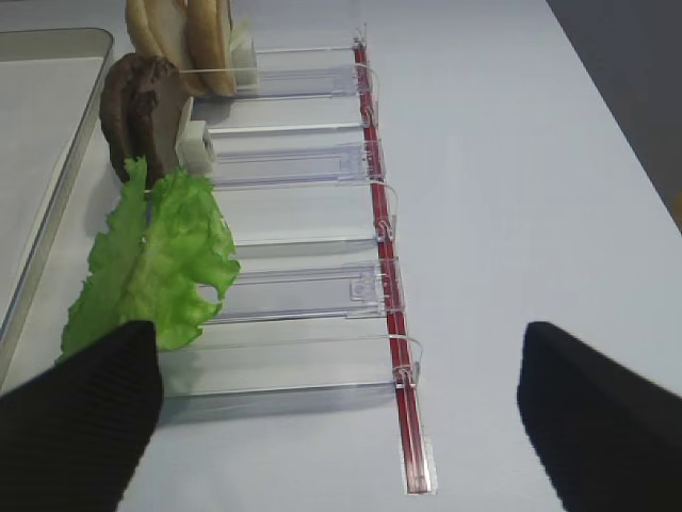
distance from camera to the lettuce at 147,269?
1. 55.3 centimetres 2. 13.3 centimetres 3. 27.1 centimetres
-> 3
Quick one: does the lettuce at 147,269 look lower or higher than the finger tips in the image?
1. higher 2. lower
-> 1
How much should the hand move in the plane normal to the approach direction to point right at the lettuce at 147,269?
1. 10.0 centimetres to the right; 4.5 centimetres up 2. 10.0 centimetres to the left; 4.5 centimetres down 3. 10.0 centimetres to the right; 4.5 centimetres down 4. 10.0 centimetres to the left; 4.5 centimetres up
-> 2
